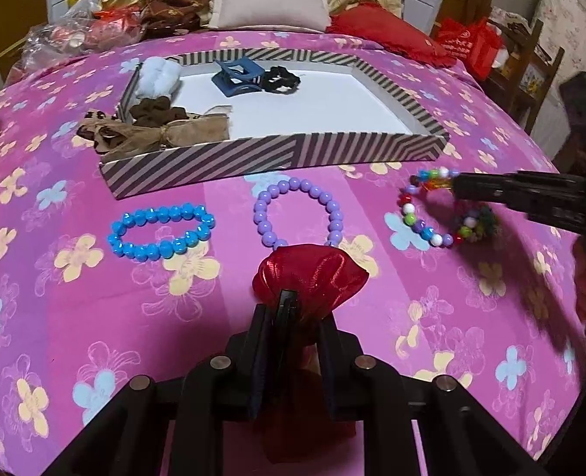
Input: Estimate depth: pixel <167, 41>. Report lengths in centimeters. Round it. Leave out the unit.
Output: 43
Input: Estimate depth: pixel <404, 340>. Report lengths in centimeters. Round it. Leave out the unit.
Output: 15
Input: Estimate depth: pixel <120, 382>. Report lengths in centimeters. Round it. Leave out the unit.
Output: 11
